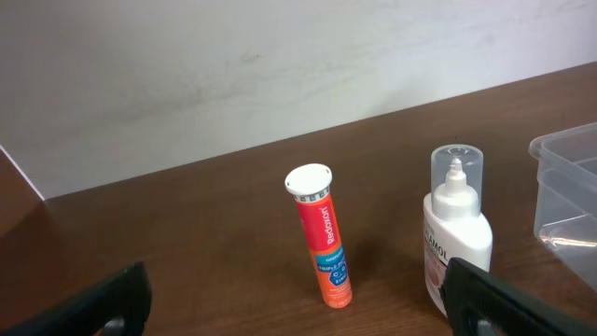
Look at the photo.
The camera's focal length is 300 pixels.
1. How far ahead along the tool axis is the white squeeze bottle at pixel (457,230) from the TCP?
0.090 m
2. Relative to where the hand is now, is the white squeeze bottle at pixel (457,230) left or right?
right
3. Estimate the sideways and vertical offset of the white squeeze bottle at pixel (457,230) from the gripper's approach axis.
right: 0.105 m, then down: 0.052 m
